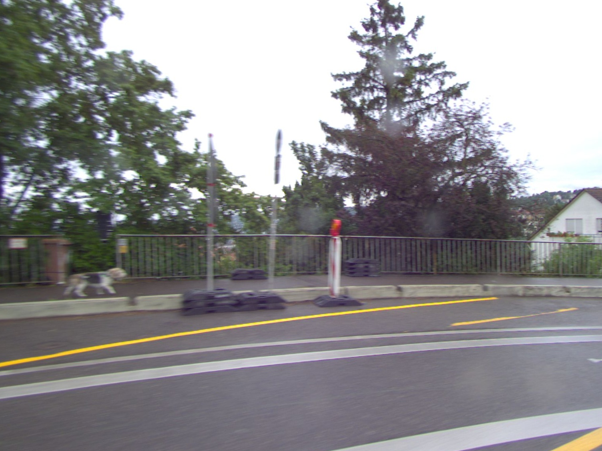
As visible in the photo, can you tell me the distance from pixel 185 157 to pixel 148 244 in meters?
2.90

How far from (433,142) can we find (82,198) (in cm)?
954

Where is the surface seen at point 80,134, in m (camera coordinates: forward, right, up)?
(10.30, -5.64, 2.24)

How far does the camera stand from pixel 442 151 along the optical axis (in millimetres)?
10716

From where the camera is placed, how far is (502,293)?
8163 millimetres

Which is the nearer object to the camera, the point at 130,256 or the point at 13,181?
the point at 130,256

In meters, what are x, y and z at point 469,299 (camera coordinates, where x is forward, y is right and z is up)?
(7.57, 3.28, -1.39)

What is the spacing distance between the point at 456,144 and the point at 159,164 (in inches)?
352

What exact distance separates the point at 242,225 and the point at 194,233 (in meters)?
4.58

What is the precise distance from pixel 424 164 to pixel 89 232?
8791mm

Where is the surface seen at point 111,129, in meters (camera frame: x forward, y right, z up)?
(11.99, -5.67, 2.76)

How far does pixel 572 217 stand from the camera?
34.9 metres

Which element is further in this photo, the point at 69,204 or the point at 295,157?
the point at 295,157

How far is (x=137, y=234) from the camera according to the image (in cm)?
1011

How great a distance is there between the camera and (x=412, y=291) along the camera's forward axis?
306 inches

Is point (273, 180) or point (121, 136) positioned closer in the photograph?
point (273, 180)

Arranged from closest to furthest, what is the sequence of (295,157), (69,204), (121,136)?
(69,204) → (121,136) → (295,157)

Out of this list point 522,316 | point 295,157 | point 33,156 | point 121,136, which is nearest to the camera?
point 522,316

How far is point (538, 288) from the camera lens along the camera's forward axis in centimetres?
835

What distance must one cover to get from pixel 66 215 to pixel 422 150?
29.7 ft

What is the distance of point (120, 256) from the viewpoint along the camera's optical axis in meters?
9.64

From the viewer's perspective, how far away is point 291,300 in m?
7.07

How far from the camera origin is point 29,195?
10564mm
